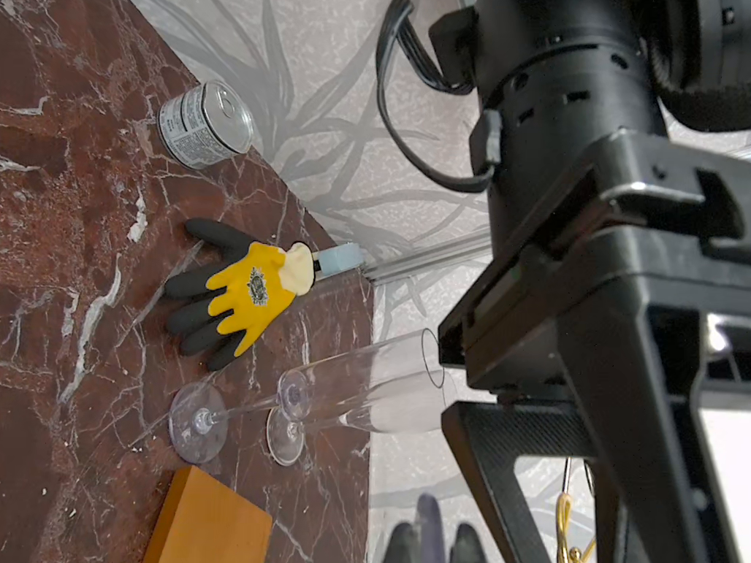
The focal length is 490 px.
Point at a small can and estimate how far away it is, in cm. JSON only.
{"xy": [204, 118], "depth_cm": 49.9}
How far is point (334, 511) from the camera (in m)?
0.64
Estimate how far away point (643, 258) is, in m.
0.09
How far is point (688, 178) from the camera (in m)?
0.10
